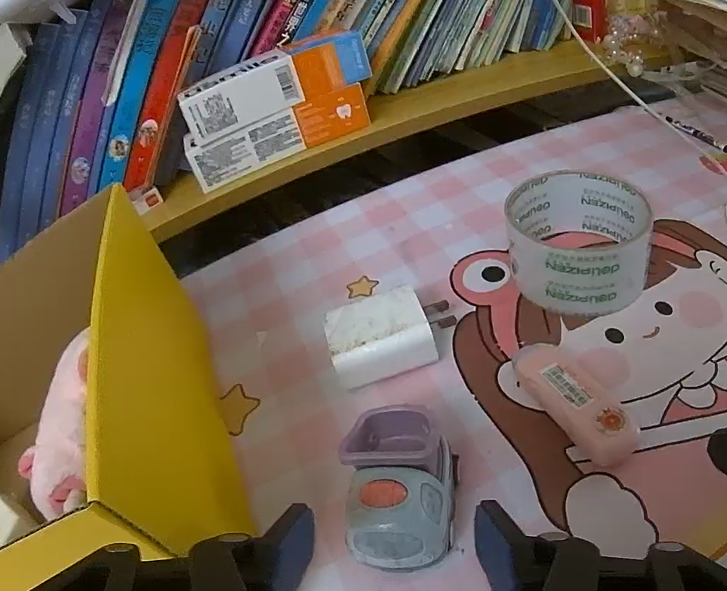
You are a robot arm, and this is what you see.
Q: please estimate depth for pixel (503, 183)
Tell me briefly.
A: 14.8 inches from the camera.
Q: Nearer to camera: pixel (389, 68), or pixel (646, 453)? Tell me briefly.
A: The nearer one is pixel (646, 453).
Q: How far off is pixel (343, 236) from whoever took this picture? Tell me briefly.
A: It's about 14.7 inches away.
